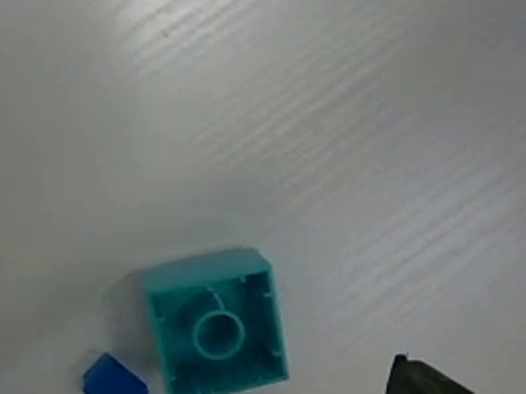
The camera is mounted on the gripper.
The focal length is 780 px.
1. After swapping the small blue lego located at (112, 385) with the teal square brick located at (214, 301), is the teal square brick located at (214, 301) on the left or right side of the small blue lego located at (112, 385), as seen by the camera?
left
2. Should a gripper that must stay clear of the small blue lego located at (112, 385) avoid moving left from the teal square brick located at (214, 301), as seen by the camera?
yes
3. For a loop over y counting down from height-1 in top-left-origin pixel coordinates, which is reached first, the teal square brick located at (214, 301) or the small blue lego located at (112, 385)?
the small blue lego
